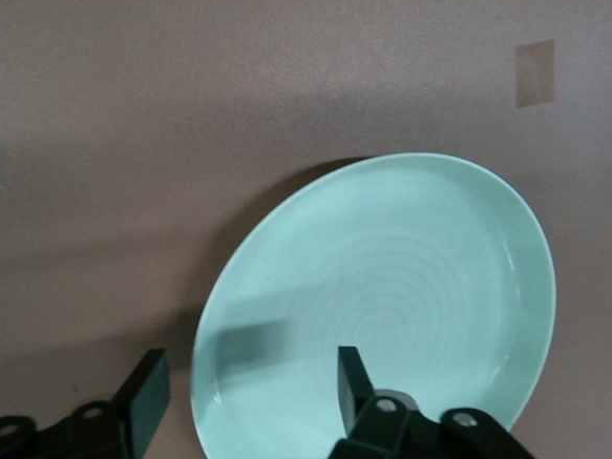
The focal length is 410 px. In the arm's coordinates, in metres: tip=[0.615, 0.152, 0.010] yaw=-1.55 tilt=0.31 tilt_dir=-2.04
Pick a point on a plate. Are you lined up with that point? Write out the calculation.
Plate: at (409, 258)
Where the gripper would land: (247, 347)
Error right in the picture ≈ 0.081 m
Error up in the picture ≈ 0.030 m
Picture right, in the arm's axes = (cos(yaw), sin(yaw)) = (cos(-1.55), sin(-1.55)) = (0.021, -1.000)
Picture up, in the arm's axes = (-sin(yaw), cos(yaw)) = (1.000, 0.021)
Move = error right × picture right + error up × picture up = 0.081 × (0.021, -1.000) + 0.030 × (1.000, 0.021) = (0.032, -0.080) m
New position = tip + move = (0.615, 0.152) + (0.032, -0.080) = (0.647, 0.072) m
Length of the move = √(0.032² + (-0.080)²) = 0.086 m
Lined up (within 0.02 m)? 0.086 ≥ 0.02, so no
